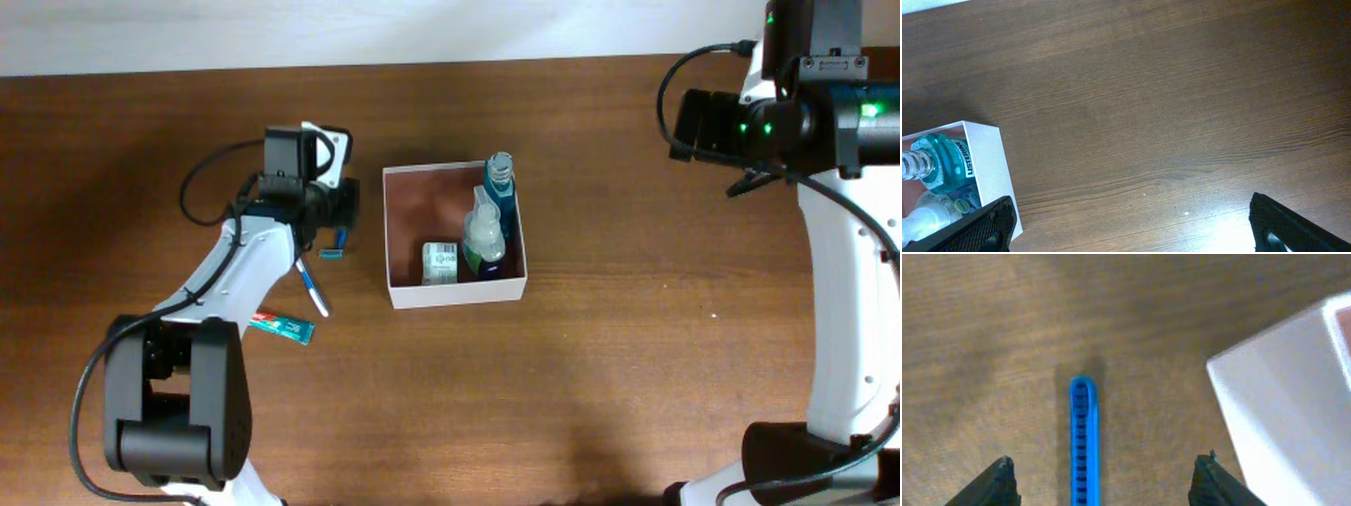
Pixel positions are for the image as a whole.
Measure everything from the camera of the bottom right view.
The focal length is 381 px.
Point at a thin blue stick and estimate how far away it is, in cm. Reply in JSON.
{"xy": [1082, 428], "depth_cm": 17.3}
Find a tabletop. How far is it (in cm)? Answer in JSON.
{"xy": [908, 271], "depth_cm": 19.1}
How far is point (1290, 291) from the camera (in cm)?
19.7
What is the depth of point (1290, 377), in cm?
11.5
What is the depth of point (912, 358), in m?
0.18
